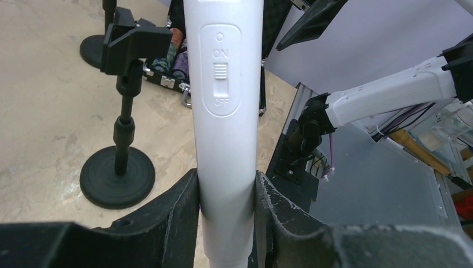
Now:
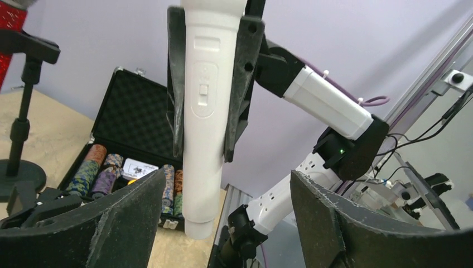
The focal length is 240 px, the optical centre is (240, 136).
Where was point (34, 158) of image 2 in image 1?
hidden
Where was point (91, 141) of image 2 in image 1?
[168, 25]
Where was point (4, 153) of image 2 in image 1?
[100, 30]
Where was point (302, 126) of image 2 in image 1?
[403, 12]
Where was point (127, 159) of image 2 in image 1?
hidden
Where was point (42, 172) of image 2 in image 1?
hidden
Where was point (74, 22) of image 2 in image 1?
out of view
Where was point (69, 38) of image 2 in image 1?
out of view
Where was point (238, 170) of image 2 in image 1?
[312, 67]
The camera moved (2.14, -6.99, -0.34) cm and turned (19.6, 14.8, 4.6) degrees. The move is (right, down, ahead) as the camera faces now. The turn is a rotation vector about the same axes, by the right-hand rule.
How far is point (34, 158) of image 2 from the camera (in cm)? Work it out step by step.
Match in image 1: hidden, so can't triangulate
Depth ≈ 54.8 cm
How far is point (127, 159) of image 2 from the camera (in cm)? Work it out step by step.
Match in image 1: hidden, so can't triangulate
Depth ≈ 65.5 cm
